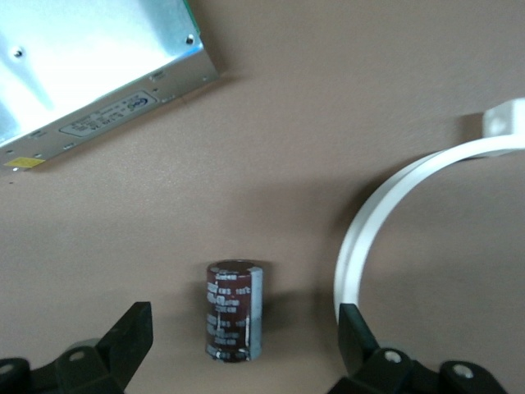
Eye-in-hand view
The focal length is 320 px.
- How far left/right, up/down and in/out from the fingertips is the brown electrolytic capacitor? In centimeters, please.
= left 0.5, then up 0.8, then back 0.7
